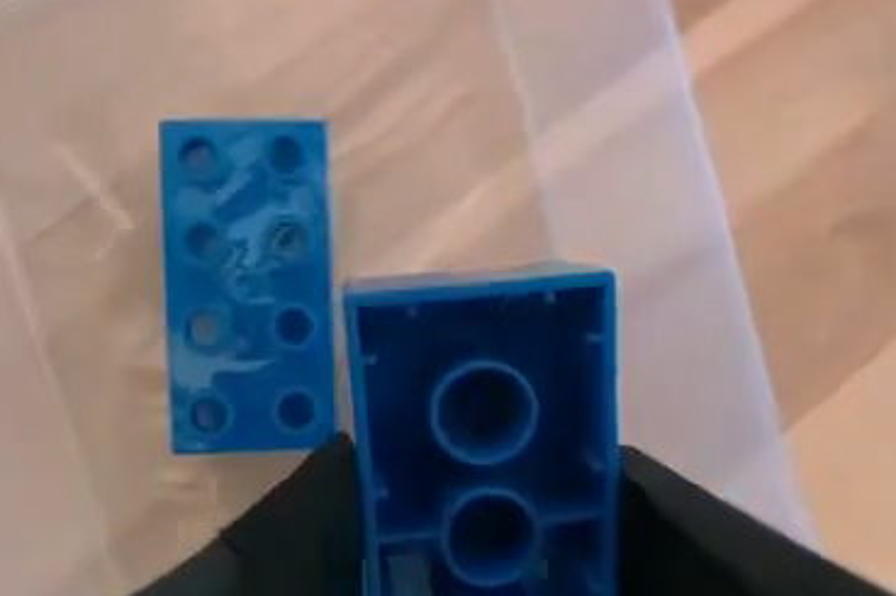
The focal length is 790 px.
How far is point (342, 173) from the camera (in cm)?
20.0
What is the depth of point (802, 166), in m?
0.221
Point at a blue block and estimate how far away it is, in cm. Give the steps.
Pixel: (247, 166)
Edge pixels: (243, 123), (252, 449)
Span in the image = √((252 − 243)² + (449 − 123)²) = 326 px
True span ≈ 7.4 cm
Depth = focal length × true span / span in the image = 790 × 7.4 / 326 = 17.9 cm
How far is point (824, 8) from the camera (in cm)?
22.3
